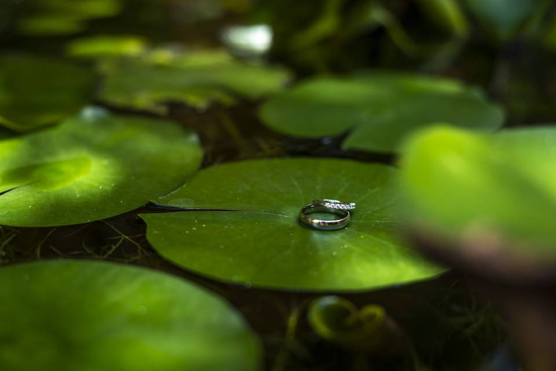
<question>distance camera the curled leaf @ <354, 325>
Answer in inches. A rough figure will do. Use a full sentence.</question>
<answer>The curled leaf @ <354, 325> sits 11 in from the camera.</answer>
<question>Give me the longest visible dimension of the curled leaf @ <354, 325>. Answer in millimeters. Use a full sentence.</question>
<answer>End to end, the curled leaf @ <354, 325> spans about 37 mm.</answer>
